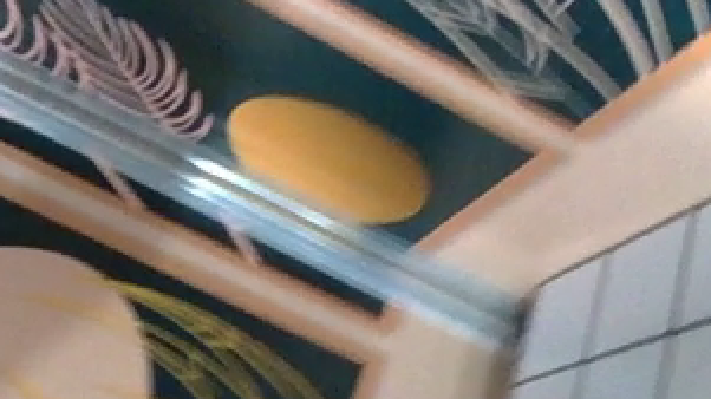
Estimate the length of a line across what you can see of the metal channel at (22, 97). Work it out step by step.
Actual size ~ 5.0 cm
Edges: (12, 120), (37, 69)
Size in the image = sqrt((37 - 12)**2 + (120 - 69)**2) = 57 px
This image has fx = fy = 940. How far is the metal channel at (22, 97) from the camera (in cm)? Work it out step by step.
Depth = focal length * actual size / size in the image = 940 * 5.0 / 57 = 82.5 cm
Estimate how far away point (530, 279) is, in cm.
84.6
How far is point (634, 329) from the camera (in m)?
0.671
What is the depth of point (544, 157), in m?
0.679
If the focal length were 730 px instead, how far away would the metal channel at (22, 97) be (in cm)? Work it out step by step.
Depth = focal length * actual size / size in the image = 730 * 5.0 / 57 = 64.0 cm
